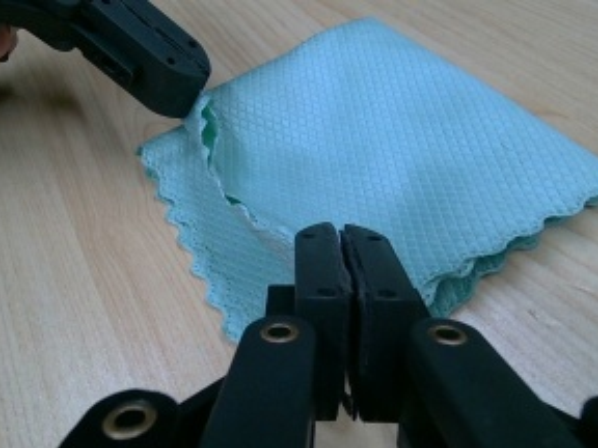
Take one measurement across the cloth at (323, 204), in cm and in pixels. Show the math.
Real size: about 12.8 cm
Opposite edges: (196, 271), (516, 104)
Size in pixels = sqrt((516 - 196)^2 + (271 - 104)^2) = 361 px
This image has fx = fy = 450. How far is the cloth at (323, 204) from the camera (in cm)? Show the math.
Distance = focal length * real size / size in pixels = 450 * 12.8 / 361 = 16.0 cm
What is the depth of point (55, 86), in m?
0.231
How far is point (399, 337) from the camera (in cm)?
7.7
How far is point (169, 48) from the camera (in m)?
0.148
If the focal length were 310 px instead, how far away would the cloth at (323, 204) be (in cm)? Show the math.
Distance = focal length * real size / size in pixels = 310 * 12.8 / 361 = 11.0 cm
